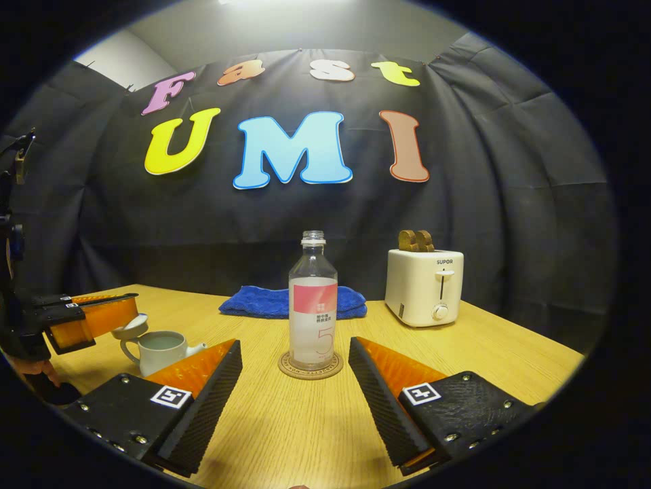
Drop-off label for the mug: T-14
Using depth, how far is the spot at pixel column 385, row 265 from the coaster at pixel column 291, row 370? 0.453 m.
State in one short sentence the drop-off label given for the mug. The mug's drop-off label is T-14.
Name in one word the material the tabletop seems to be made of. Wood
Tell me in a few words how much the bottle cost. Can't tell from the photo.
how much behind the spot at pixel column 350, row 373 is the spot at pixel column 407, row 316 0.147 m.
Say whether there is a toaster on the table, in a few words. Yes, there is.
